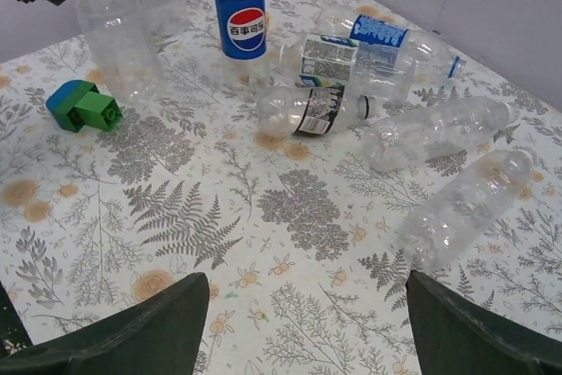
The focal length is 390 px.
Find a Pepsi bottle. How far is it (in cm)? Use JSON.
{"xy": [241, 6], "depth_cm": 44.1}
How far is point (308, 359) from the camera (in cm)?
36.6
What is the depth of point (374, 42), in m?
0.56
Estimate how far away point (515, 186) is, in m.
0.47
